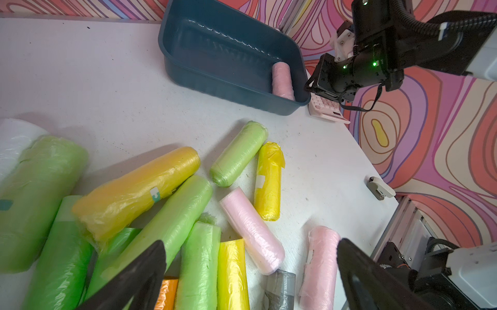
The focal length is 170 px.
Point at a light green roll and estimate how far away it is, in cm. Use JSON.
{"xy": [232, 162], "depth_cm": 30.4}
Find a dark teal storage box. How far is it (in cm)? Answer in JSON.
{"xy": [221, 49], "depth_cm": 47.3}
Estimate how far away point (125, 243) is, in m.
0.207
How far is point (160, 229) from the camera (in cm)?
21.2
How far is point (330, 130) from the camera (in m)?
0.537
